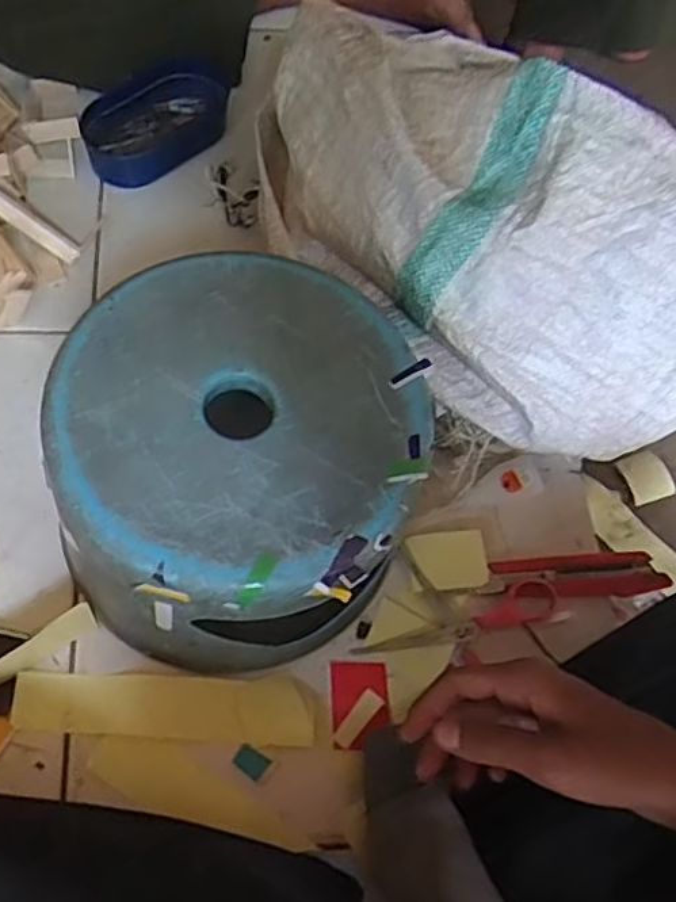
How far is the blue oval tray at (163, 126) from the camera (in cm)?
75.1
